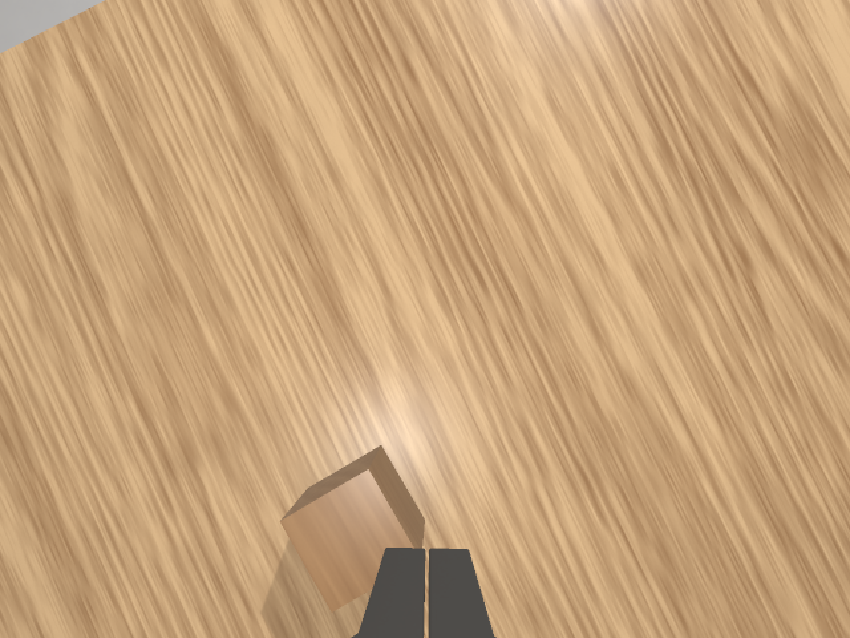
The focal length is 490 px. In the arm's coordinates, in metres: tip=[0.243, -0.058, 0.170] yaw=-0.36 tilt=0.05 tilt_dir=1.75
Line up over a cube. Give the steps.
Cube: pixel (352, 525)
Where the gripper would land: (435, 431)
Gap right in the image ≈ -0.038 m
Gap up in the image ≈ -0.035 m
Image right, in the arm's axes = (cos(yaw), sin(yaw)) = (cos(-0.36), sin(-0.36)) = (0.936, -0.352)
Image up, in the arm's axes = (-sin(yaw), cos(yaw)) = (0.352, 0.936)
Move = gap right × image right + gap up × image up = -0.038 × (0.936, -0.352) + (-0.035) × (0.352, 0.936) = (-0.048, -0.019) m
New position = tip + move = (0.243, -0.058) + (-0.048, -0.019) = (0.195, -0.077) m
Distance to move = √((-0.048)² + (-0.019)²) = 0.052 m
Lined up already (within 0.02 m)? 0.052 ≥ 0.02, so no
